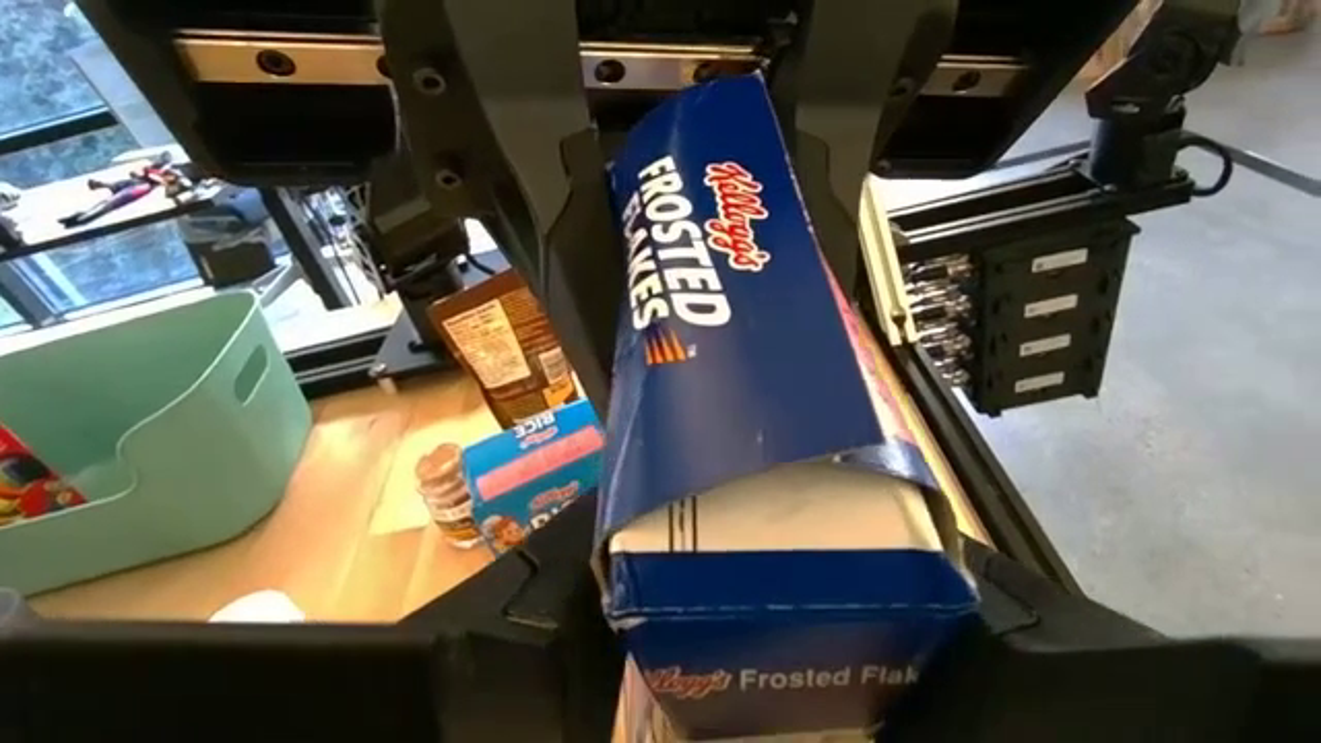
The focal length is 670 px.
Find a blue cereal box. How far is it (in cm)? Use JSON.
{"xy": [791, 595], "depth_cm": 6.0}
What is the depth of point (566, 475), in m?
0.287
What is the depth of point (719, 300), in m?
0.078
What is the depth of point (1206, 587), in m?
1.115
